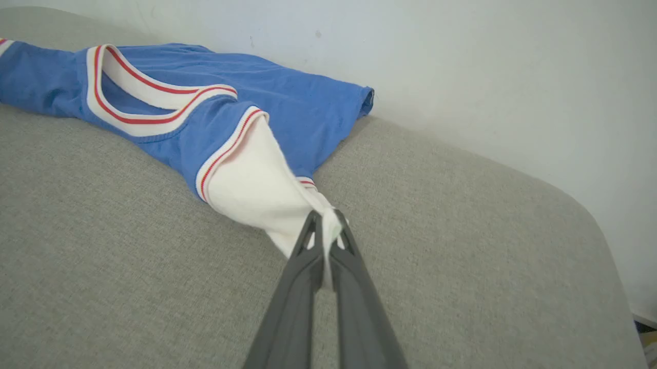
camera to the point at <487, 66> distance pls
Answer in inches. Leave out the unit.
13.5

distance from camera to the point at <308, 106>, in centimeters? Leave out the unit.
32.6

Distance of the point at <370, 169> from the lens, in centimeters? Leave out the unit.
27.6

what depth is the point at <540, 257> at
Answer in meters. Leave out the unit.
0.243

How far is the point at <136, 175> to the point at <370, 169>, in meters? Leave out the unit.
0.223

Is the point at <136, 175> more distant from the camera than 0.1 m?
Yes

